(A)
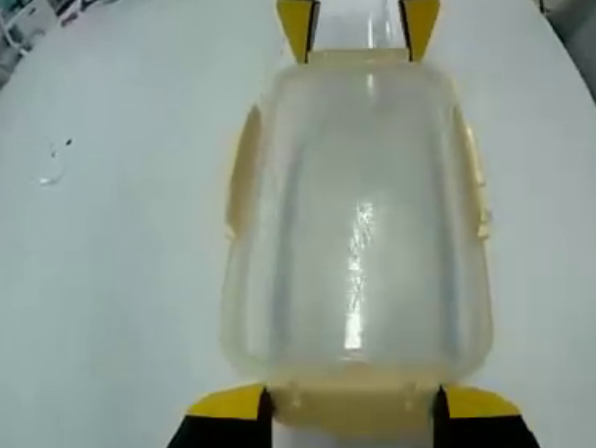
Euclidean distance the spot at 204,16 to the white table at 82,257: 348 mm
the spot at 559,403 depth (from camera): 140 mm
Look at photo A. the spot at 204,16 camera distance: 404 mm
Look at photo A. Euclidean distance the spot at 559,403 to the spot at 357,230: 172 mm
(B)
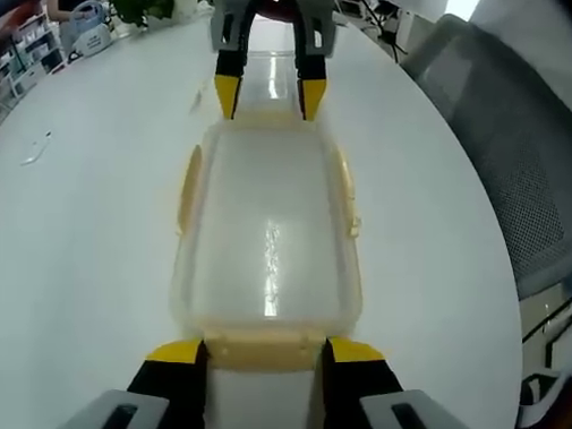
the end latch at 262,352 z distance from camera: 107 mm
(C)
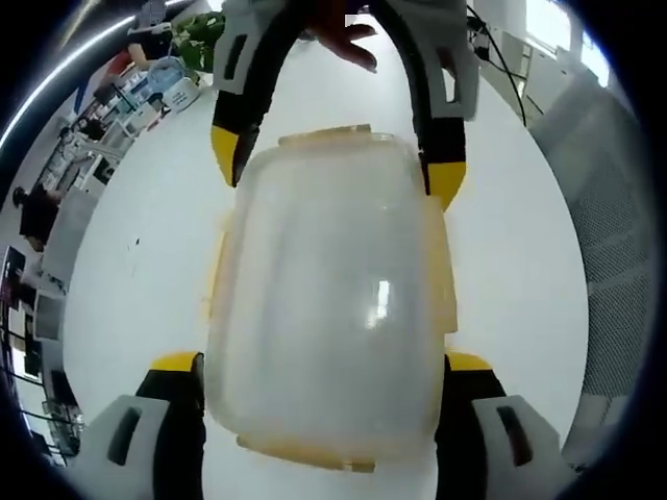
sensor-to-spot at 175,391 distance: 72 mm
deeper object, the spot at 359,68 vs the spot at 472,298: The spot at 359,68
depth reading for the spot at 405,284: 168 mm
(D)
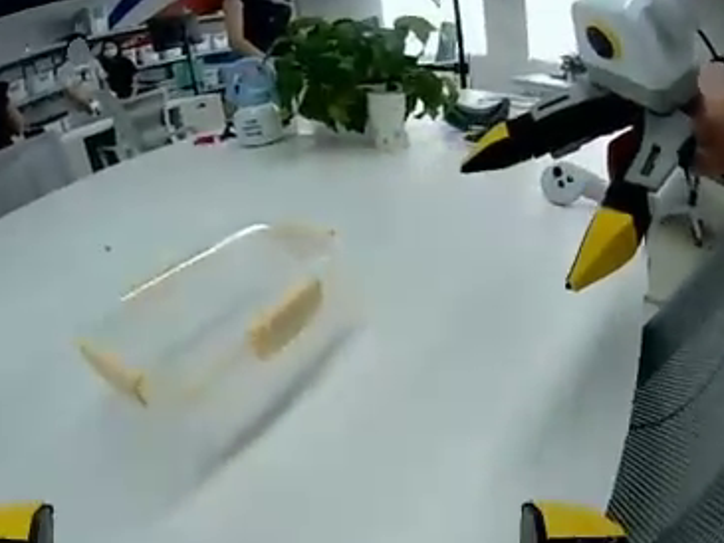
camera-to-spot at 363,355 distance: 301 mm
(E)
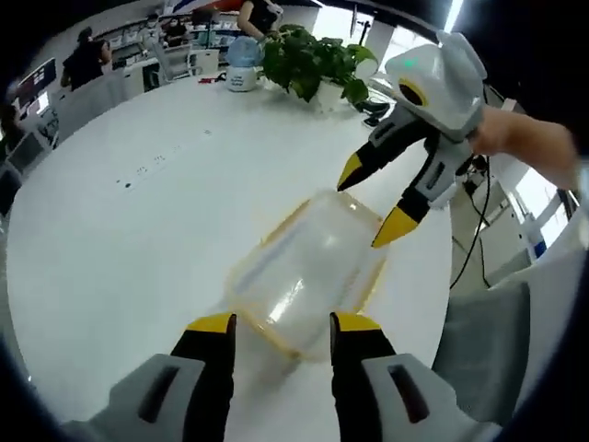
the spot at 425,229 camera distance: 345 mm
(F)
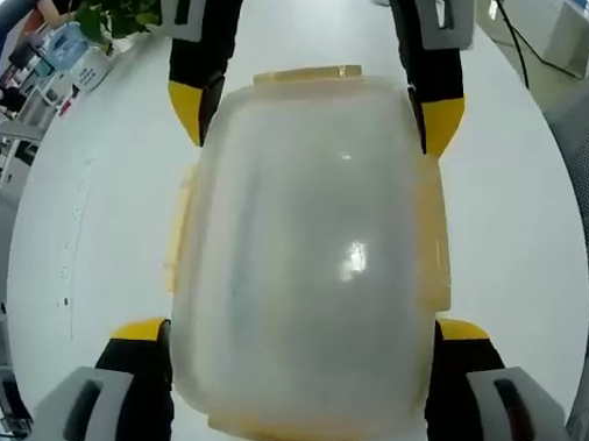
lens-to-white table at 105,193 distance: 238 mm
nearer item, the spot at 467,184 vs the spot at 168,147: The spot at 467,184
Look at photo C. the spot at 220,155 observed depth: 116 mm
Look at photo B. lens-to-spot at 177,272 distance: 133 mm
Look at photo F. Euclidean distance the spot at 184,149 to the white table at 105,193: 133 mm
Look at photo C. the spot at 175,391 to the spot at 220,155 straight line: 136 mm
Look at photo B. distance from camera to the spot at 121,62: 341 mm
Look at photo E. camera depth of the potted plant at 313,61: 384 mm
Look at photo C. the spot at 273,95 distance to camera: 319 mm
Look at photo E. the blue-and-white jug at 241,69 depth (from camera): 501 mm
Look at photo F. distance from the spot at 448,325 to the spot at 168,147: 275 mm
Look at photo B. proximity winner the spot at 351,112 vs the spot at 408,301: The spot at 408,301
